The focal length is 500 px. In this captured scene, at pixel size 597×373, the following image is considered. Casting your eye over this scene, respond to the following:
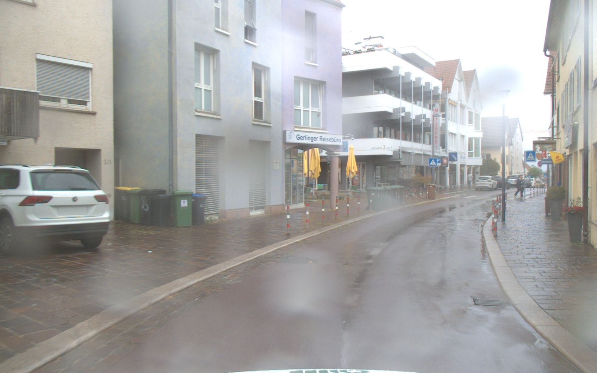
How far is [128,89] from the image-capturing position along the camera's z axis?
678 inches

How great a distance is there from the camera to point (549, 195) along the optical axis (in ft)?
64.9

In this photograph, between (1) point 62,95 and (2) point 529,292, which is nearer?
(2) point 529,292

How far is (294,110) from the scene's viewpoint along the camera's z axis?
21.8 metres

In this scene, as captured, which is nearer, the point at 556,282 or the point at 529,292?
the point at 529,292

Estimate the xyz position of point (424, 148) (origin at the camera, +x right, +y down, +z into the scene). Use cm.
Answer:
(1240, -340, 5144)

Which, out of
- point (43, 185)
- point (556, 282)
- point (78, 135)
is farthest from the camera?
point (78, 135)

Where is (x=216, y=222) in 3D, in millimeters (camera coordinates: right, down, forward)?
(-2843, 1220, 16450)

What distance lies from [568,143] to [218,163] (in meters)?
12.5

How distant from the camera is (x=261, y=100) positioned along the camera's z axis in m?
20.2

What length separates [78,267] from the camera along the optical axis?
9.31 metres

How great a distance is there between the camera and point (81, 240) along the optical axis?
9.52 m

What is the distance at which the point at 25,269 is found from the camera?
788 centimetres

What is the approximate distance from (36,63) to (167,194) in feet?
16.7

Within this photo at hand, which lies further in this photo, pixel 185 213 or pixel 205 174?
pixel 205 174

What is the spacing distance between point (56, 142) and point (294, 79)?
10293 millimetres

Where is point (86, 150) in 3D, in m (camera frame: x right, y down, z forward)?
(-7.16, -1.04, 16.60)

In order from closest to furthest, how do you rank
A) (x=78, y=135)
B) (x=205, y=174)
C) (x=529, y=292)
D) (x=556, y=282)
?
1. (x=529, y=292)
2. (x=556, y=282)
3. (x=78, y=135)
4. (x=205, y=174)

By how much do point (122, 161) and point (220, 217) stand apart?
3.89 m

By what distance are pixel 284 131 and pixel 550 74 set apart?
47.0 ft

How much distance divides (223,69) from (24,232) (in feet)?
32.5

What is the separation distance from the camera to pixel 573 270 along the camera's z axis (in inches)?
339

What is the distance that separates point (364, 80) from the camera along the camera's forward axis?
148 ft
